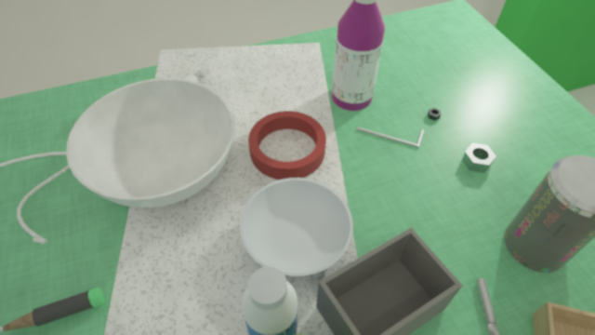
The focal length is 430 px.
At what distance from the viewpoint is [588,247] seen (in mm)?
476

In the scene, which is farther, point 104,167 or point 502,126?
point 502,126

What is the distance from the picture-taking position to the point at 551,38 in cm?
138.0

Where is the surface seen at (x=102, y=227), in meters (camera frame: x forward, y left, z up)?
(0.489, 0.221, -0.068)

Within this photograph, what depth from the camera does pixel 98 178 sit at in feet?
1.62

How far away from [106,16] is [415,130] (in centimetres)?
186.5

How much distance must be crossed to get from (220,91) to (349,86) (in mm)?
190

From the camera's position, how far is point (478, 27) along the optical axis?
736 mm

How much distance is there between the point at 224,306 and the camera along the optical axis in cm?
43.2

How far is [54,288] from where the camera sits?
1.459 feet

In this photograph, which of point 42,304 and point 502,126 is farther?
point 502,126

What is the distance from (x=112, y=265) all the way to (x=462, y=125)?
1.555ft

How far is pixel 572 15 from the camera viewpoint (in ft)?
4.36

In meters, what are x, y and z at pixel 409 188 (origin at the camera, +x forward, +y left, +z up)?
(0.525, -0.137, -0.025)

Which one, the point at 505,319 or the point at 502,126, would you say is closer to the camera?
the point at 505,319

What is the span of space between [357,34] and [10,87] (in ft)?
5.50

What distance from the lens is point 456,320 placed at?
42.5 centimetres
